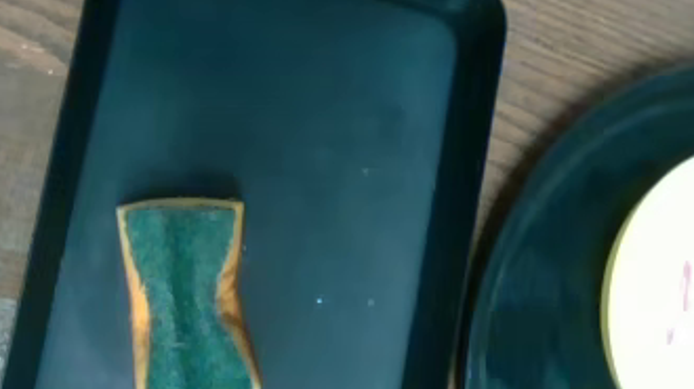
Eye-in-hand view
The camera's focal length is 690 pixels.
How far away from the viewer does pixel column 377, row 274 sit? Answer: Close to 34.4 cm.
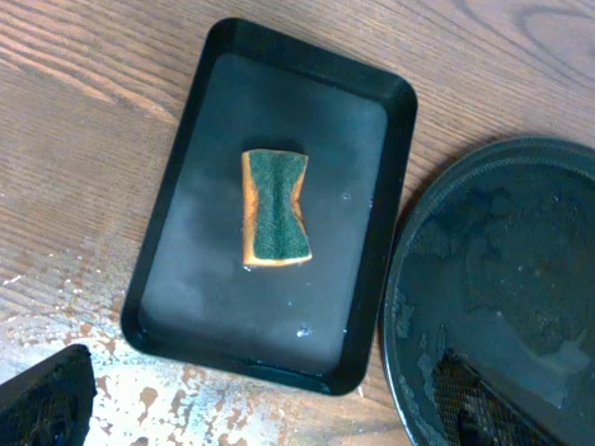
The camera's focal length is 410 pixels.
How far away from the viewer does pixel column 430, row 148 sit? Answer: Close to 40.8 cm.
